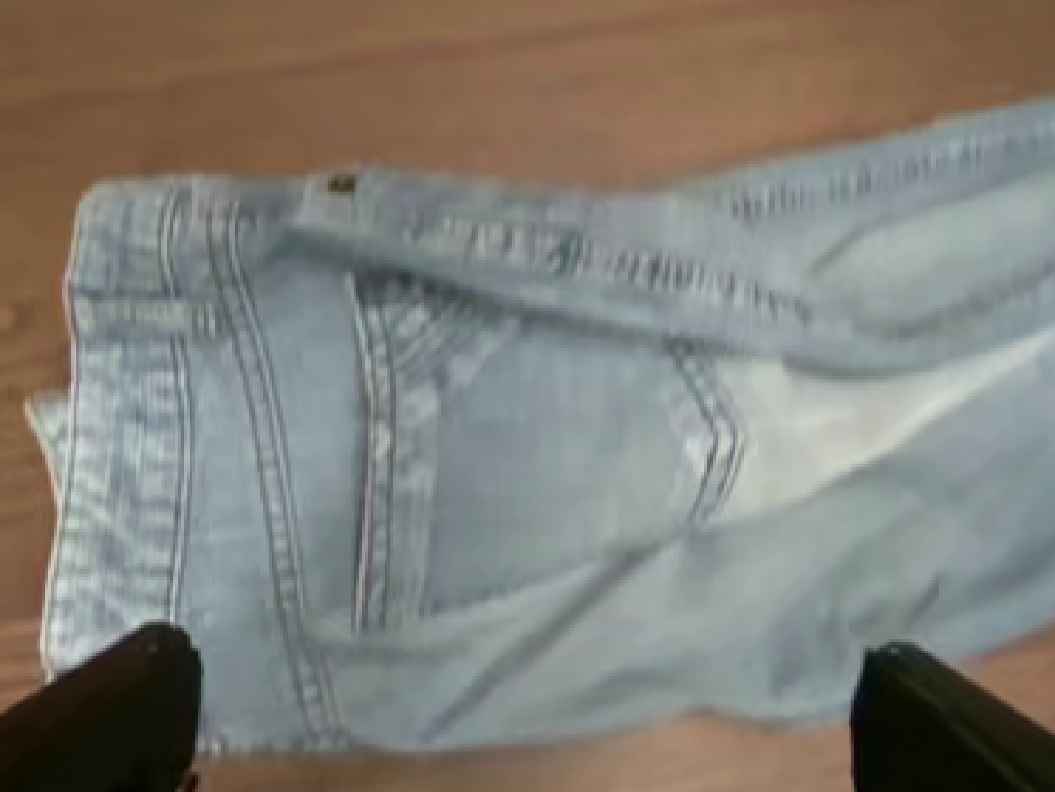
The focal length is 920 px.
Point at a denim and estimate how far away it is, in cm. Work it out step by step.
Position in the image: (535, 456)
Edges: (704, 176), (763, 718)
Size in pixels = sqrt((763 - 704)^2 + (718 - 176)^2) = 545 px
Physical size: about 21.7 cm
Depth = focal length * physical size / size in pixels = 920 * 21.7 / 545 = 36.6 cm
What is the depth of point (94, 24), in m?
0.391
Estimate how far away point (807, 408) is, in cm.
36.0
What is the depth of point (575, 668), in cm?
33.9
